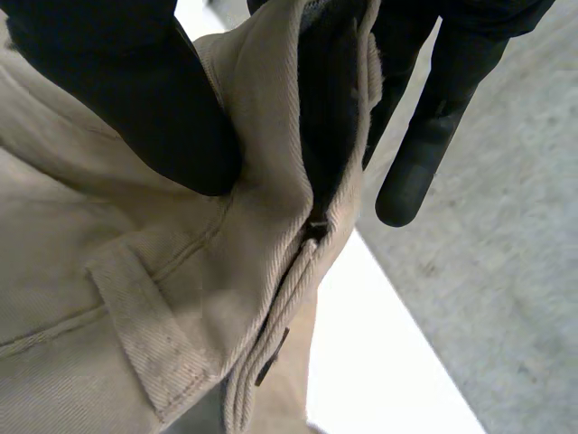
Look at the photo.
What's the length of the vector from point (523, 210) to point (427, 205)? Answer in cm. Just the number. 15
need distance point (512, 404) to point (555, 285)
Answer in cm. Just the number. 21
What's the range from the camera to point (555, 285)? Answer in cm. Just the number. 54
How far off is point (512, 404) from whoever took this picture? Answer in cm. Just the number. 58
Say the depth of point (427, 205). Answer in cm. Just the number. 63
